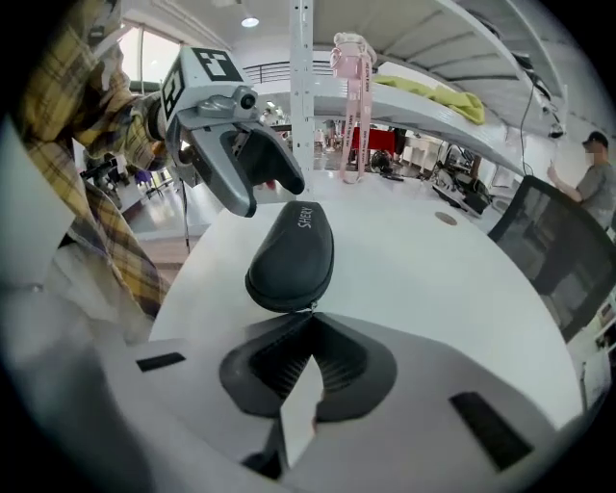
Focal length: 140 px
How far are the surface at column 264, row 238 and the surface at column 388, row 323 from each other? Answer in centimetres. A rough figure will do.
20 centimetres
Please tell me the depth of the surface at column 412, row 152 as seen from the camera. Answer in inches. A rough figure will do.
117 inches
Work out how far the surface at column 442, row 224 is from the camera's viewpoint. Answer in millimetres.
249 millimetres
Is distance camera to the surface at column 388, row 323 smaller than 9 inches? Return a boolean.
True
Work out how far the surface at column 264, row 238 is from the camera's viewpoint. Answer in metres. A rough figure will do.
0.22 metres
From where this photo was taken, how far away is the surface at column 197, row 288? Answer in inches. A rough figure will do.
6 inches
